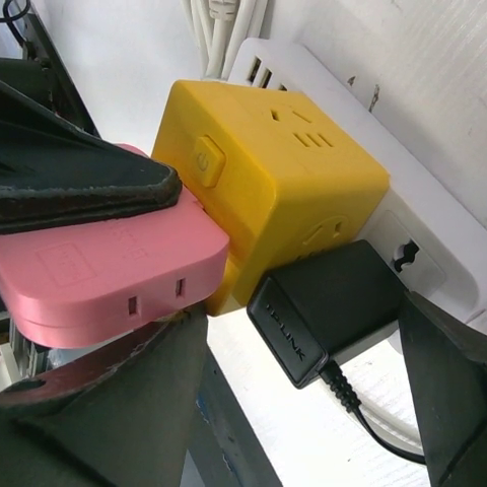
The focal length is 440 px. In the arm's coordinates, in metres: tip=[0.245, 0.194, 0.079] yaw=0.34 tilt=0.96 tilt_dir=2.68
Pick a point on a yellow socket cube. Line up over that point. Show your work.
Yellow socket cube: pixel (285, 193)
Going straight down, the gripper lands at: (303, 295)
Offset right in the image ≈ 0.017 m, after correcting for the viewing angle (in raw pixels, the point is left of the landing spot)
Offset up in the image ≈ 0.039 m
Image right, in the arm's axes = (cos(yaw), sin(yaw)) = (cos(0.34), sin(0.34)) = (0.943, 0.333)
Image up, in the arm's axes = (-sin(yaw), cos(yaw)) = (-0.333, 0.943)
Move = offset right * image right + offset up * image up = 0.017 * (0.943, 0.333) + 0.039 * (-0.333, 0.943) = (0.003, 0.042) m
New position = tip + move = (0.245, 0.194) + (0.003, 0.042) = (0.248, 0.236) m
Distance to move = sqrt(0.003^2 + 0.042^2) = 0.042 m
Lined up before moving (within 0.02 m)? 0.042 >= 0.02, so no
